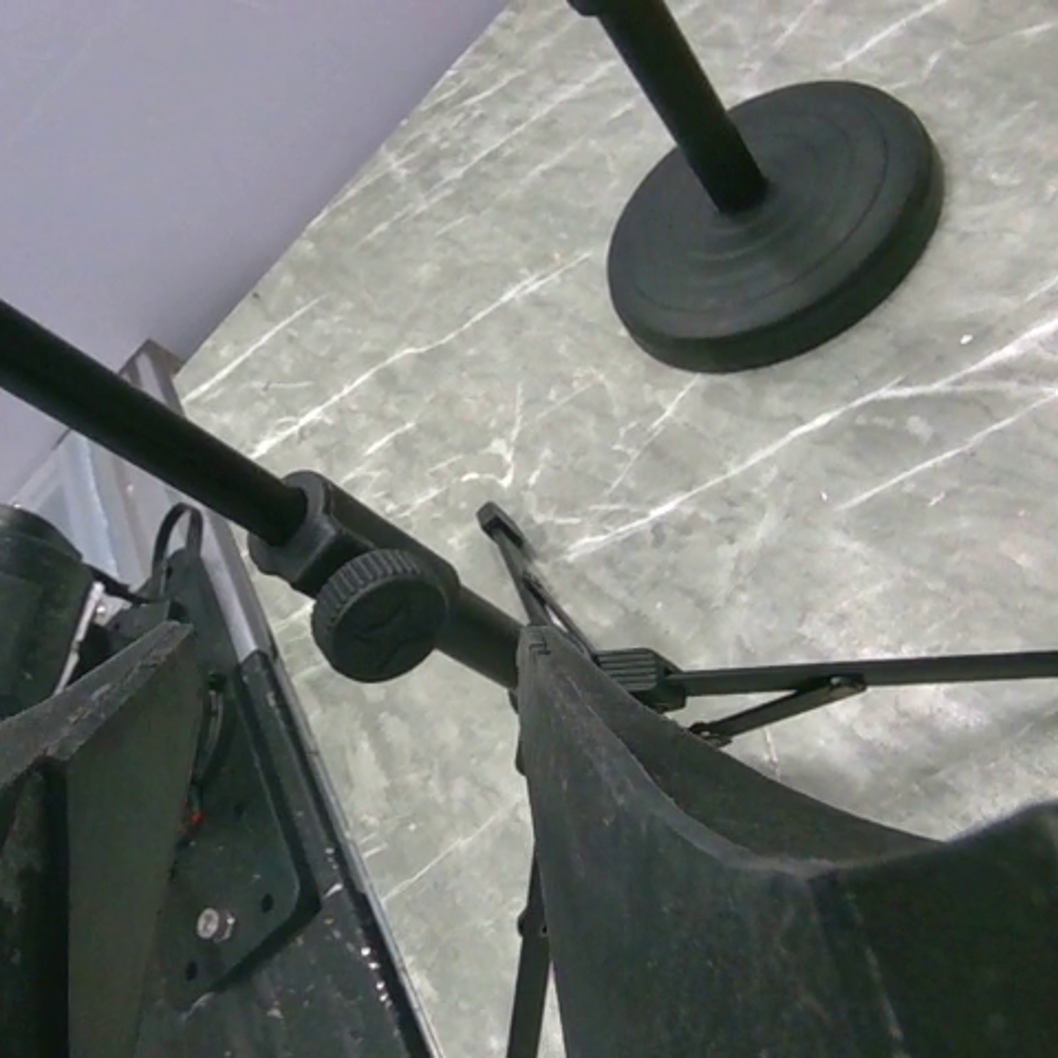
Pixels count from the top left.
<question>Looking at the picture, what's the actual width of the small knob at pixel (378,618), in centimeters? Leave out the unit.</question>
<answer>2.1</answer>
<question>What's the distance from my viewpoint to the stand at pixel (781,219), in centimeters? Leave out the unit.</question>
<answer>30.1</answer>
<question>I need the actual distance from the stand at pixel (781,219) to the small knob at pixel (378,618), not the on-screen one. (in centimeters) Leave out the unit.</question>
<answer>22.2</answer>
